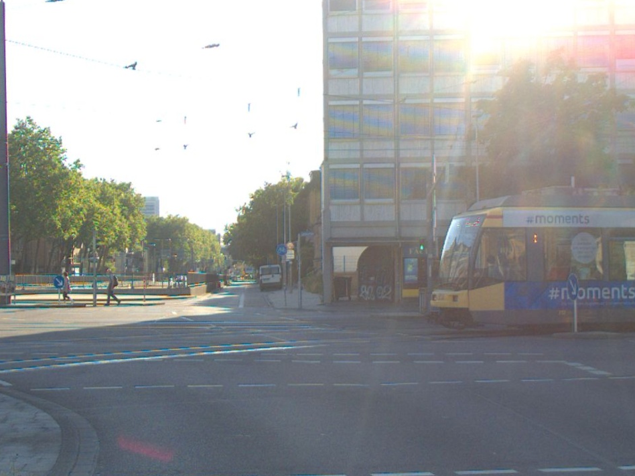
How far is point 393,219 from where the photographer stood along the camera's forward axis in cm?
5549

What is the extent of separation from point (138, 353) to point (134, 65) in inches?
205

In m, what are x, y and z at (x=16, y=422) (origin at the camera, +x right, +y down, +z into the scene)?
(-3.07, 1.80, 10.88)

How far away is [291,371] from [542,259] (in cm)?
1417

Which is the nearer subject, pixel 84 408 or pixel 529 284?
pixel 84 408

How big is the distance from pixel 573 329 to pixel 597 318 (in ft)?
7.96

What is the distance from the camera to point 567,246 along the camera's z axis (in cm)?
2676

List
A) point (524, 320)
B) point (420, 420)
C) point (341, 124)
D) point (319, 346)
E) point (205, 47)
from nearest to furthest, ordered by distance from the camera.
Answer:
point (420, 420)
point (205, 47)
point (319, 346)
point (524, 320)
point (341, 124)

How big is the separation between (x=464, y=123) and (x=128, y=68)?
3680 cm

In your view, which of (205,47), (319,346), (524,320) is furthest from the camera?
(524,320)

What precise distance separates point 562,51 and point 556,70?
96 cm

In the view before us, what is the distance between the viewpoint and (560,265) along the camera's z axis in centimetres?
2674

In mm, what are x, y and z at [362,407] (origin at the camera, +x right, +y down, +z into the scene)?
(505, 1837, 12281)

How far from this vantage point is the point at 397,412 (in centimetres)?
1210

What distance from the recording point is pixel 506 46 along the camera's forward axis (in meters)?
55.5

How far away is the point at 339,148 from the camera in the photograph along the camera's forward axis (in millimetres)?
55629

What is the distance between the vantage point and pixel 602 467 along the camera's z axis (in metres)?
8.78

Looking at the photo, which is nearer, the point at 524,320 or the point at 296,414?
the point at 296,414

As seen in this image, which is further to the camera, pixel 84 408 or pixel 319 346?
pixel 319 346

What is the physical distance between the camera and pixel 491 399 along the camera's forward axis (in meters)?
13.4

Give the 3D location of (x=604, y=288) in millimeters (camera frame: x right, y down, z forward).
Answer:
(7052, 1186, 26990)

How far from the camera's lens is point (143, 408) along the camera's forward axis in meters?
12.2

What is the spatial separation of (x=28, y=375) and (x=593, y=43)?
1763 inches
